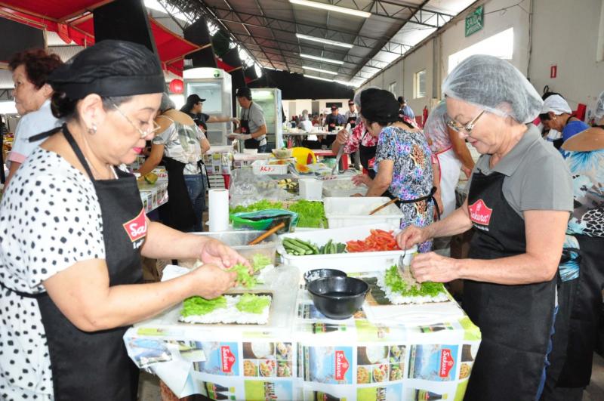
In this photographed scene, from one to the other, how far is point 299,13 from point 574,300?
1370cm

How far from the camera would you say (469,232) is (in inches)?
192

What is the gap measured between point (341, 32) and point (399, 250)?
48.9 ft

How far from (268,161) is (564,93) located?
5.48 m

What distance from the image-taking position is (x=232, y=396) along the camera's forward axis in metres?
1.50

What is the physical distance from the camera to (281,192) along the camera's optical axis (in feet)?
12.5

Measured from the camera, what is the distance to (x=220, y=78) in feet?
30.9

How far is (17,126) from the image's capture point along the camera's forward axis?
2.76 metres

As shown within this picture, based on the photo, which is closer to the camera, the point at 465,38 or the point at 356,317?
the point at 356,317

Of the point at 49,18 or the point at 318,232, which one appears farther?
the point at 49,18

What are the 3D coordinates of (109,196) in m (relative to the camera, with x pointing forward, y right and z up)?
(1.36, -0.63, 0.01)

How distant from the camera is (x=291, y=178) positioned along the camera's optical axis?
4719 mm

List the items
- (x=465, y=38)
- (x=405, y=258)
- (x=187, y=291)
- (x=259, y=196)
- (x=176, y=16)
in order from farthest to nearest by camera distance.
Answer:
(x=176, y=16) > (x=465, y=38) > (x=259, y=196) > (x=405, y=258) > (x=187, y=291)

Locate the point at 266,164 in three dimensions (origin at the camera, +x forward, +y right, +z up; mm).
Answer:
(5215, -436, 450)

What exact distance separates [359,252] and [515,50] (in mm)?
9055

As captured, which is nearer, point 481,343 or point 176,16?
point 481,343

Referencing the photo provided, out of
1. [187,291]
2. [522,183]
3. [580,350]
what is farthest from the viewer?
[580,350]

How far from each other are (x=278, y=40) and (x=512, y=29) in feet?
43.3

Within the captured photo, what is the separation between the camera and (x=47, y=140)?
1340mm

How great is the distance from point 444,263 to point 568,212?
484 mm

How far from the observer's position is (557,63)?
7.47m

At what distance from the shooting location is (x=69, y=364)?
1.34 meters

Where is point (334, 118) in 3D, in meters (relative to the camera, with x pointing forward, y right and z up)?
(15.80, 1.23, 3.07)
